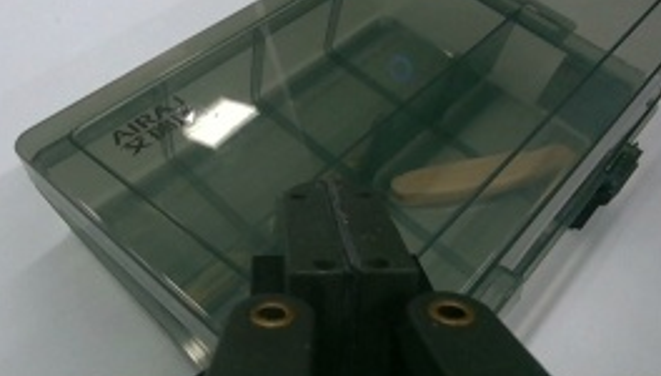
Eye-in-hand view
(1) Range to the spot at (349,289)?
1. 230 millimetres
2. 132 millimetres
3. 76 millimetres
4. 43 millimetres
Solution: 3.
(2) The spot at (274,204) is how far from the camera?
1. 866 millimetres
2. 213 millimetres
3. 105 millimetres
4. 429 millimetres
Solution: 2.
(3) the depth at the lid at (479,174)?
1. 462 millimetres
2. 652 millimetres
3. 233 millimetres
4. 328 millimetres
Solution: 3.
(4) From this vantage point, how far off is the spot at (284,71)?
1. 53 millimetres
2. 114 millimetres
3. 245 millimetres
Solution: 3.
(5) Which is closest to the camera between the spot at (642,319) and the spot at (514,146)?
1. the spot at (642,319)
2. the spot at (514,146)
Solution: 1.
